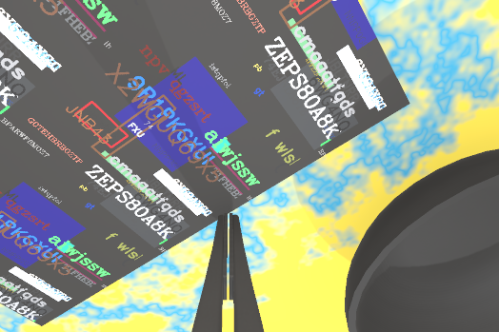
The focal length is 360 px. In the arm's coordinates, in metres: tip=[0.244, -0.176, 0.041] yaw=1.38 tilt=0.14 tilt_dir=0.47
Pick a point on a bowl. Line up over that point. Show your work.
Bowl: at (452, 259)
Where the gripper would land: (225, 200)
Error right in the picture ≈ 0.111 m
Error up in the picture ≈ -0.041 m
Picture right, in the arm's axes = (cos(yaw), sin(yaw)) = (cos(1.38), sin(1.38)) = (0.190, 0.982)
Picture up, in the arm's axes = (-sin(yaw), cos(yaw)) = (-0.982, 0.190)
Move = error right * picture right + error up * picture up = 0.111 * (0.190, 0.982) + (-0.041) * (-0.982, 0.190) = (0.061, 0.101) m
New position = tip + move = (0.244, -0.176) + (0.061, 0.101) = (0.305, -0.075) m
Distance to move = sqrt(0.061^2 + 0.101^2) = 0.118 m
Lined up before moving (within 0.02 m)? 0.118 >= 0.02, so no
